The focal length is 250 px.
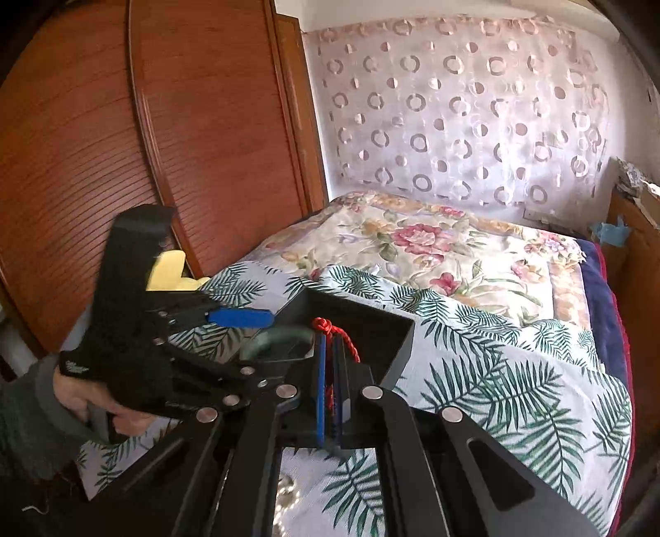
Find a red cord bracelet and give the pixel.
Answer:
(345, 339)

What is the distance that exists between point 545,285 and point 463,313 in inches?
15.19

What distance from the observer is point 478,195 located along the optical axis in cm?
158.8

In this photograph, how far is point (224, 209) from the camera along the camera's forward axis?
0.962 metres

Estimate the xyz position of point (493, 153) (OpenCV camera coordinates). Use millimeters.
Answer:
(1151, -874, 1347)

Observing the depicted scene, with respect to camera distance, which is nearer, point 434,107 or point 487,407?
point 487,407

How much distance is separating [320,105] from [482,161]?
55.52 inches

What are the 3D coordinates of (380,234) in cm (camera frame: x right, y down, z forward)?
(21.9, -19.0, 106.0)

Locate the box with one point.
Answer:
(396,347)

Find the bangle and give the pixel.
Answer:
(285, 335)

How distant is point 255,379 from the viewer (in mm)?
142

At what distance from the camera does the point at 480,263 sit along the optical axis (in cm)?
80.2

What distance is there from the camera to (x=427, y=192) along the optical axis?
1.824 m

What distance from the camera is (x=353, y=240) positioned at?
102.7cm

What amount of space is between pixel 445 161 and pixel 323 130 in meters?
1.087

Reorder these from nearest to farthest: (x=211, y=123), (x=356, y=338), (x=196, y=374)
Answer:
(x=196, y=374)
(x=356, y=338)
(x=211, y=123)

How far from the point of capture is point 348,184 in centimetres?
219.8

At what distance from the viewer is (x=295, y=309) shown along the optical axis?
270mm

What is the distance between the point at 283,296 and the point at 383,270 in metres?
0.534

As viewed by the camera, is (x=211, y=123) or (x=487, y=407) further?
(x=211, y=123)
